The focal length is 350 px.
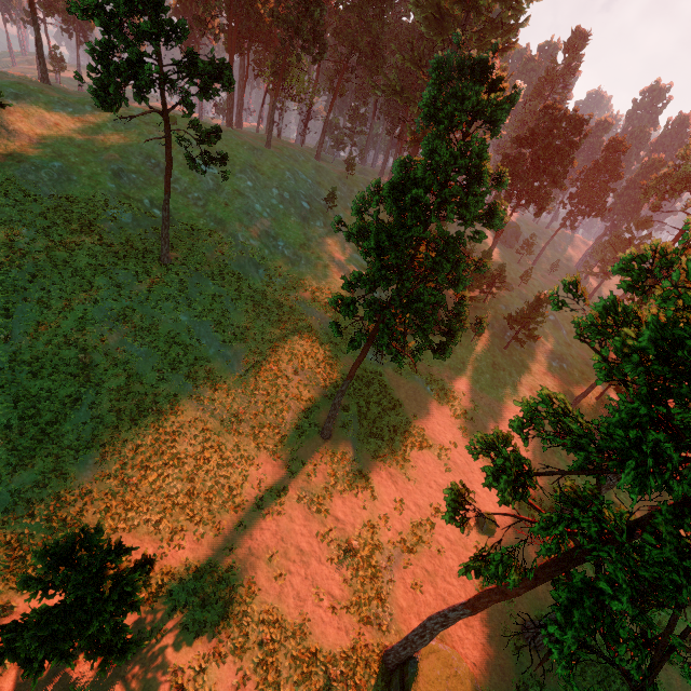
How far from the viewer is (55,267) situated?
25.5m

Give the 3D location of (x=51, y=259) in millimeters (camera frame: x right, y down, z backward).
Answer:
(-21875, -6382, -25688)

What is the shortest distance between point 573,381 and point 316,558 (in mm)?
42157

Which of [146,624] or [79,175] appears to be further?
[79,175]

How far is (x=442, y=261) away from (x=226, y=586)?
2026 cm

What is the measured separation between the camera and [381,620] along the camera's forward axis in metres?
19.8

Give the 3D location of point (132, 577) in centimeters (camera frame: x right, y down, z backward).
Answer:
(-760, 825, -1231)

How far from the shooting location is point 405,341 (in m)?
18.1

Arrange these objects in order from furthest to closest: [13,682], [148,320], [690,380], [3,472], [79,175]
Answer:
1. [79,175]
2. [148,320]
3. [3,472]
4. [13,682]
5. [690,380]

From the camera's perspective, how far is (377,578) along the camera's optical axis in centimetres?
2109

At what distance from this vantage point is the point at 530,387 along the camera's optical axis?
42.2 metres

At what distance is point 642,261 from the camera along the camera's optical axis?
25.8 ft

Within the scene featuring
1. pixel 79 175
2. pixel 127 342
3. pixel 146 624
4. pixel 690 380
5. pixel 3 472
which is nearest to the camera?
pixel 690 380

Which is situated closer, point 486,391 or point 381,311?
point 381,311

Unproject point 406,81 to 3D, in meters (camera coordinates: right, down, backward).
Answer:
(10.84, -46.92, -61.41)

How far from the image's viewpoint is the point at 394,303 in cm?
1820

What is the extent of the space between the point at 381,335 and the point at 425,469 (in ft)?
51.8

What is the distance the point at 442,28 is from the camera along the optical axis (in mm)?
48469

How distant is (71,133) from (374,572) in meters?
47.9

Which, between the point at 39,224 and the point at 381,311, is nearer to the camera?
the point at 381,311

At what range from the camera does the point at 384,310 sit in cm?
1778

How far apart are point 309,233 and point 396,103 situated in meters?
37.7

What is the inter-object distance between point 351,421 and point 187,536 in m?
14.0
